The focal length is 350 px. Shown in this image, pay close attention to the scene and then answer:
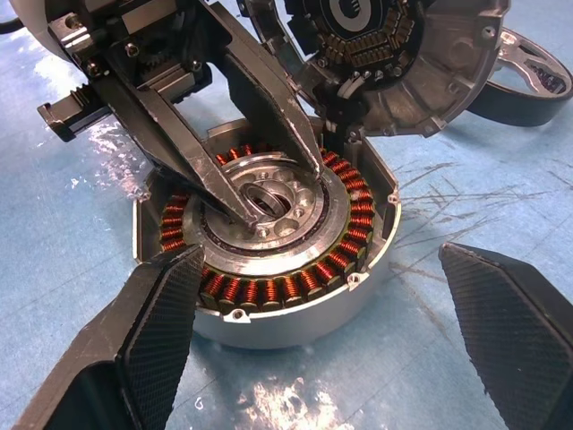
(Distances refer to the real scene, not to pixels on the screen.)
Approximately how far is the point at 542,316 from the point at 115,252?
15.8cm

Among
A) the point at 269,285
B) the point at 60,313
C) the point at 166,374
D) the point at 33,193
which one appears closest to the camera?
the point at 166,374

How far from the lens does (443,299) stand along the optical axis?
13.1cm

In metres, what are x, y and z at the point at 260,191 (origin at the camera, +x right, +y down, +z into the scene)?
(-0.009, -0.009, 0.136)

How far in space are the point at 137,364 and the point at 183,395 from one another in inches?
2.71

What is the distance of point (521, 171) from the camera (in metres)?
0.167

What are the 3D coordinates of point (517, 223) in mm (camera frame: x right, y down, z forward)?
(99, 3, 149)

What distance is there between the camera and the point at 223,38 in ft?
0.437

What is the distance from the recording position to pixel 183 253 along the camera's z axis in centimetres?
8.9

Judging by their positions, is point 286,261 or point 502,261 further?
point 286,261

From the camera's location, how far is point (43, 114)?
134 mm

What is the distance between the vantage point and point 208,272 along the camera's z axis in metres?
0.115

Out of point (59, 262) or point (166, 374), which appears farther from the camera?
point (59, 262)

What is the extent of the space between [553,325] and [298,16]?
0.118 metres

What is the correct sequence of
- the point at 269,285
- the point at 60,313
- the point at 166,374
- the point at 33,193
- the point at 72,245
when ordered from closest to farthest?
the point at 166,374, the point at 269,285, the point at 60,313, the point at 72,245, the point at 33,193

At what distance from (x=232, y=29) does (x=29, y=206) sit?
144mm

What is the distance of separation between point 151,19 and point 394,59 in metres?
0.083

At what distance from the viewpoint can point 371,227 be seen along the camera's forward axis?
12.3 centimetres

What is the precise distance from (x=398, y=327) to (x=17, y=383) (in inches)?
5.56

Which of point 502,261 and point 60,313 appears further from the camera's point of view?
point 60,313

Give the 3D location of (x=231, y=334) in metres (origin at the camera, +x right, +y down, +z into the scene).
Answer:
(-0.016, 0.036, 0.105)

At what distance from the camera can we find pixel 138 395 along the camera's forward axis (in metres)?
0.061

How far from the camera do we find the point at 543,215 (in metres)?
0.151
